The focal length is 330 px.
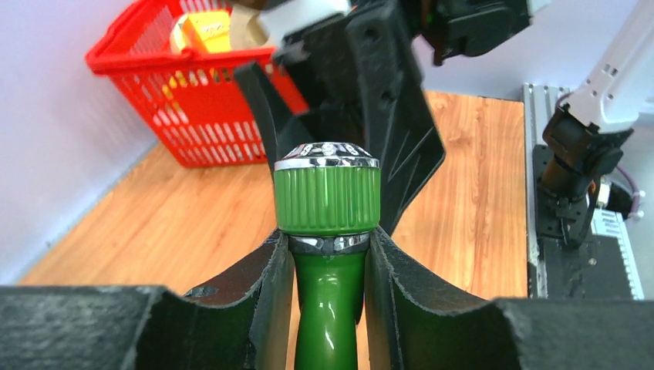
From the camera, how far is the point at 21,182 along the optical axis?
504 mm

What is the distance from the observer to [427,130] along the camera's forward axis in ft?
0.658

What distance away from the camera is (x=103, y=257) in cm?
51.5

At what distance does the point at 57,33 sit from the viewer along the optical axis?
0.508m

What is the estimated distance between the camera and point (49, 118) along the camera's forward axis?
52.2 cm

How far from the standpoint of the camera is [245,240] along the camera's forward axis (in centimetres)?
51.8

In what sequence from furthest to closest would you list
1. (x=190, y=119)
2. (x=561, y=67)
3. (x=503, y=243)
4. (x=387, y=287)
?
(x=561, y=67) > (x=190, y=119) > (x=503, y=243) > (x=387, y=287)

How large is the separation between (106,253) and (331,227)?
55.3cm

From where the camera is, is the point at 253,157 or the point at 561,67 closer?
the point at 253,157

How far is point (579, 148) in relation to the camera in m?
0.429

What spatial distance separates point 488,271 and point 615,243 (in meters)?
0.185

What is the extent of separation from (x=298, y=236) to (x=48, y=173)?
0.617 metres

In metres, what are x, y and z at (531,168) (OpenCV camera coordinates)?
(0.340, -0.034, 0.565)

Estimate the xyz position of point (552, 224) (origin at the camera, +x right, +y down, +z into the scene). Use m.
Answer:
(0.322, 0.053, 0.484)

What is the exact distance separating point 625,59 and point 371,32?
0.367 metres

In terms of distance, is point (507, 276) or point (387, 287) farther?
point (507, 276)

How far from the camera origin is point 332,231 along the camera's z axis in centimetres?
10.7
